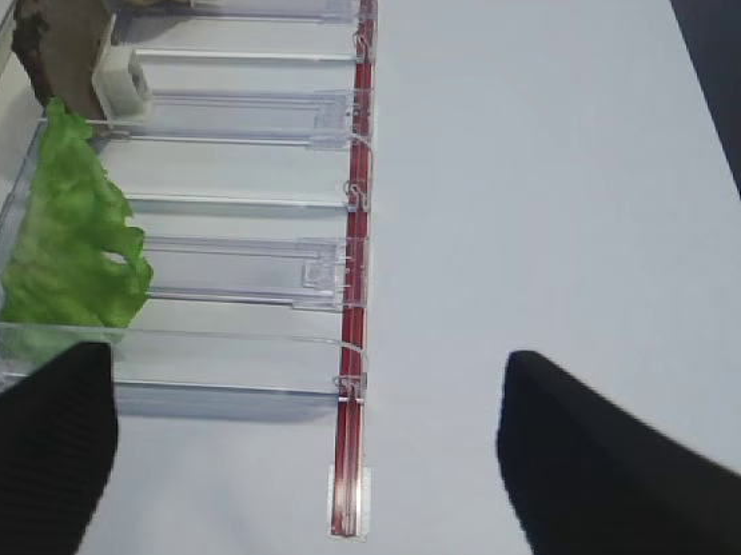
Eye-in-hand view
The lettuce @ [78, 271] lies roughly 0.18m from the fingertips.
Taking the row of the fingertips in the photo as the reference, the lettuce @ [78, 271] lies above it.
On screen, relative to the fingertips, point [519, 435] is lower.
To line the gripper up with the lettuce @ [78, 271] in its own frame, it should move 0.10m left and 0.04m down.
